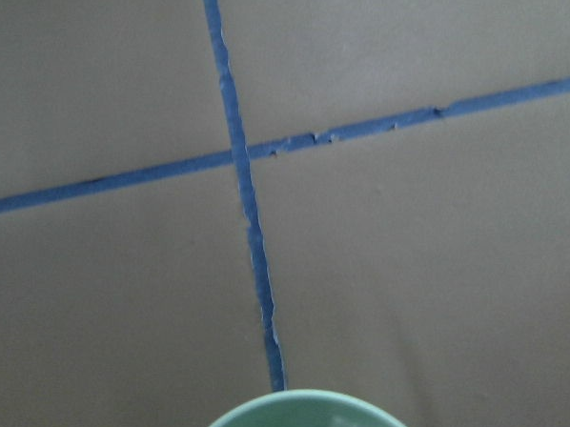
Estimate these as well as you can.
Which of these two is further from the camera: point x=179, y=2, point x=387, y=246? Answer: point x=179, y=2
